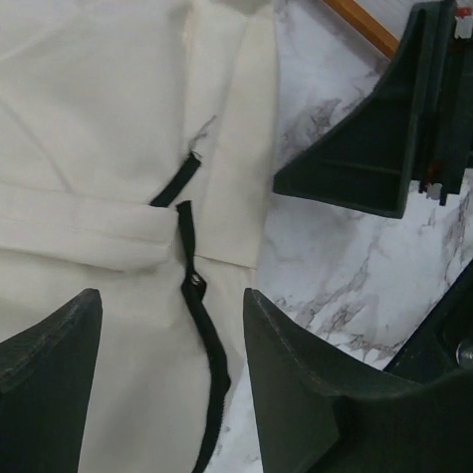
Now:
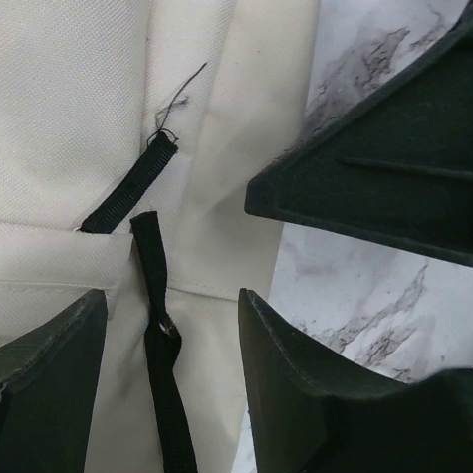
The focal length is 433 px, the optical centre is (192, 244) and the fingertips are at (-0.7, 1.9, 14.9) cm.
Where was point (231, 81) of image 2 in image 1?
[229, 126]
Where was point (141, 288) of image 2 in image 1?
[181, 249]
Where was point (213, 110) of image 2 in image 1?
[219, 144]
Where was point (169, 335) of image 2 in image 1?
[198, 284]
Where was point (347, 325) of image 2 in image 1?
[314, 299]
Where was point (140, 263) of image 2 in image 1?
[180, 235]
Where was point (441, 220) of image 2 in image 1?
[370, 193]
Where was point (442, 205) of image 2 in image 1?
[370, 185]
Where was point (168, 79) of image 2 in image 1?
[194, 123]
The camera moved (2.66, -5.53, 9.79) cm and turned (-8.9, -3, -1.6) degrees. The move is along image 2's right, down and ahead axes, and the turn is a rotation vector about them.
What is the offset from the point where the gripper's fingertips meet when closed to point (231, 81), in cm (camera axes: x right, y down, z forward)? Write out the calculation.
Match in image 1: (229, 126)
Lens distortion: small, but the shift is too small to rely on once the turn is undone
Estimated depth ~ 17.6 cm
Right of the camera = (x - centre x) * depth / focal length = (231 - 192) * 17.6 / 433 = 1.6 cm
Down from the camera = (y - centre y) * depth / focal length = (81 - 244) * 17.6 / 433 = -6.6 cm
Offset = (right, down, depth) - fingertips = (1.6, -6.6, 17.6) - (-0.7, 1.9, 14.9) = (2.3, -8.5, 2.7) cm
If I closed now, would that point be between the fingertips? no
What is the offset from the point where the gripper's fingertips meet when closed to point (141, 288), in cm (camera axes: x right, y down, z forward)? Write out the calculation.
Match in image 1: (181, 249)
Lens distortion: small
With the camera's turn undone = (181, 249) rotated by (8.9, 3, 1.6) degrees = (205, 181)
Disparity in y = 181 - 288 = -107 px
Pixels from centre = 181 - 244 = -63 px
Depth = (focal length * move down - pixels from centre * move ahead) / disparity = (433 * (-5.53) - (-63) * 9.79) / (-107) = (-2394.49 - (-616.77)) / (-107) = -1777.72 / (-107) = 16.6 cm
Right of the camera = (x - centre x) * depth / focal length = (141 - 192) * 16.6 / 433 = -2.0 cm
Down from the camera = (y - centre y) * depth / focal length = (288 - 244) * 16.6 / 433 = 1.7 cm
Offset = (right, down, depth) - fingertips = (-2.0, 1.7, 16.6) - (-0.7, 1.9, 14.9) = (-1.3, -0.2, 1.7) cm
If I closed now, would that point be between the fingertips? maybe
